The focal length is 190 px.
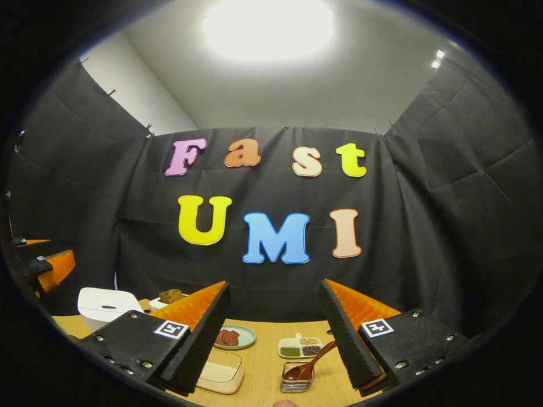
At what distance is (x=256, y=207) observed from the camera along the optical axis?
1.013m

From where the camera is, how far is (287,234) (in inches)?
37.90

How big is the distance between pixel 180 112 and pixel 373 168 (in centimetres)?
263.6

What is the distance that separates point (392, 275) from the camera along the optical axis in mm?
751

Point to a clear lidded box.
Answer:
(219,376)

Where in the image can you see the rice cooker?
[107,304]

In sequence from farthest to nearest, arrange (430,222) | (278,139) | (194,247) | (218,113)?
(218,113) > (278,139) > (194,247) > (430,222)

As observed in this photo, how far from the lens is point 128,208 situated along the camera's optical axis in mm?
927

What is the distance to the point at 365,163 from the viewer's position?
1142 millimetres

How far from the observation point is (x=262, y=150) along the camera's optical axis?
3.814 feet

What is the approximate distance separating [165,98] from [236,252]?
2506mm

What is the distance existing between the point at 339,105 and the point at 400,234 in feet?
6.877

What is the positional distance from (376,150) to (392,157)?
0.489 feet

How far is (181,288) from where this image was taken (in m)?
0.829

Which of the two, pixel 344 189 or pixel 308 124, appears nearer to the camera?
pixel 344 189

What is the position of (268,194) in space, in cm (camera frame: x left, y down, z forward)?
(1.5, -5.7, 104.6)

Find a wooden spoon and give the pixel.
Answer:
[310,364]

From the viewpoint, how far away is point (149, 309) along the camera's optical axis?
583mm

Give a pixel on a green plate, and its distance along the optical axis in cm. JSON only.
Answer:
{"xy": [247, 338], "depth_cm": 52.2}

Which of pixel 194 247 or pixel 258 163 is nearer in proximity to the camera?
pixel 194 247

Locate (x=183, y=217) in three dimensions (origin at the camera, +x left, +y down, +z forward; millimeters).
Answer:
(506, 92, 954)
